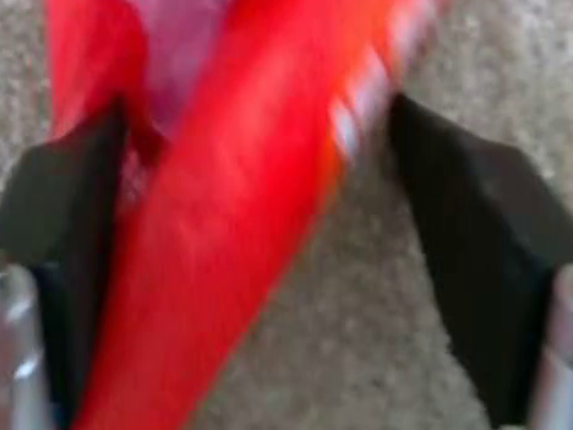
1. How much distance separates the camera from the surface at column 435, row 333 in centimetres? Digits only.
11.8
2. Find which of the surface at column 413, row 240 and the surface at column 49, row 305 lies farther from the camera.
surface at column 413, row 240
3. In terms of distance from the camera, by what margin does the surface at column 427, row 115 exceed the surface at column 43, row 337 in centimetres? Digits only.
3.0
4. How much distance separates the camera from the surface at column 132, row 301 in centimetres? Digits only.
10.0
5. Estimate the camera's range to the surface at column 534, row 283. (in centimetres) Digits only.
8.4
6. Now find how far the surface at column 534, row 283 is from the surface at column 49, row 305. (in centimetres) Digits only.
6.6
